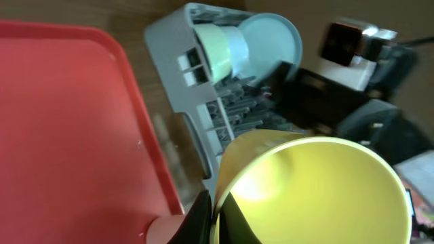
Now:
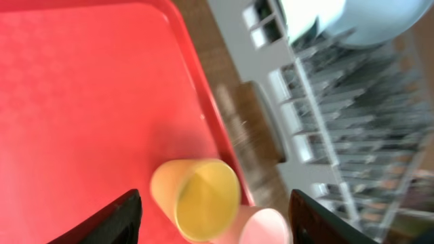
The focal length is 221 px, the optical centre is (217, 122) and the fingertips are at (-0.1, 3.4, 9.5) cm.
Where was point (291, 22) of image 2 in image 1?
[214, 68]
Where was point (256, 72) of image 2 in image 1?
[186, 105]
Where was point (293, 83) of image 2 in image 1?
[214, 113]
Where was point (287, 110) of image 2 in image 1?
[211, 135]
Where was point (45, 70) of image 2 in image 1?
out of view
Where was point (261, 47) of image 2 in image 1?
[191, 87]
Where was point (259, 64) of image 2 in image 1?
[189, 99]
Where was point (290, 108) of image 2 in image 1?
[213, 134]
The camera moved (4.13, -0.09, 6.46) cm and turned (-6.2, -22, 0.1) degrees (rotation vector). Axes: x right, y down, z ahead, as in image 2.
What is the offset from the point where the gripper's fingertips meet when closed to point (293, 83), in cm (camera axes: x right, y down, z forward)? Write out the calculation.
Match in image 1: (214, 113)
Lens distortion: small, but the point shifts too little to triangulate reliably
Depth by eye ≈ 30.6 cm
Right of the camera ≈ 10.7 cm
Down from the camera ≈ -5.5 cm
From the fingertips = (right, down, depth) − fingertips = (10.7, -5.5, 30.6) − (-0.1, 3.4, 9.5) = (10.8, -8.9, 21.1) cm
Between the fingers? no
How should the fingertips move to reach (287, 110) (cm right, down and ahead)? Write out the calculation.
Match in image 1: (211, 135)
Lens distortion: small
Corrected for the turn = (211, 135) rotated by (6.2, 22, -0.1) degrees = (299, 111)
Disparity in x = 299 − 287 = 12 px
Pixels from centre = 299 − 217 = 82 px
Depth = (focal length × move right − pixels from centre × move ahead) ÷ disparity = (221 × 4.13 − 82 × 6.46) ÷ 12 = (912.73 − 529.72) ÷ 12 = 383.01 ÷ 12 = 31.9 cm
Right of the camera = (x − centre x) × depth ÷ focal length = (287 − 217) × 31.9 ÷ 221 = 10.1 cm
Down from the camera = (y − centre y) × depth ÷ focal length = (110 − 122) × 31.9 ÷ 221 = -1.7 cm
From the fingertips = (right, down, depth) − fingertips = (10.1, -1.7, 31.9) − (-0.1, 3.4, 9.5) = (10.2, -5.1, 22.4) cm
Between the fingers? no
